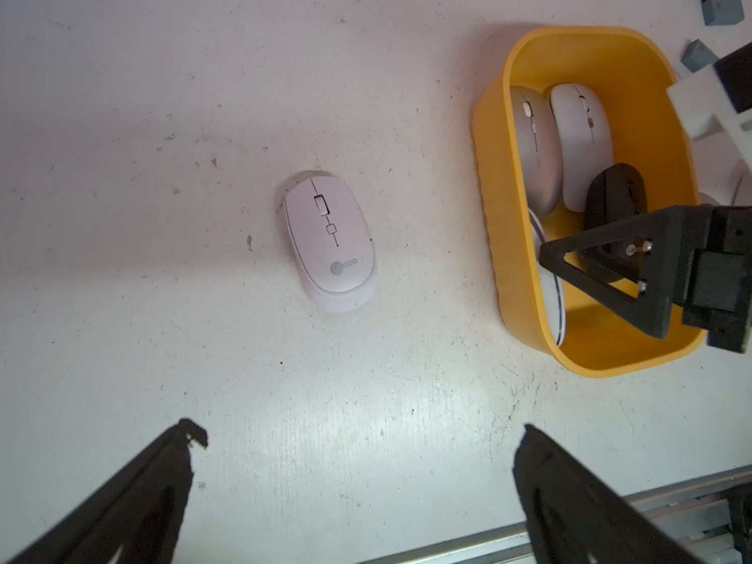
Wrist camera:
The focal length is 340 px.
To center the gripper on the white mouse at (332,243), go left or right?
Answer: Left
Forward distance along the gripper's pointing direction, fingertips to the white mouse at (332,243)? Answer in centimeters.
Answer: 16.0 cm
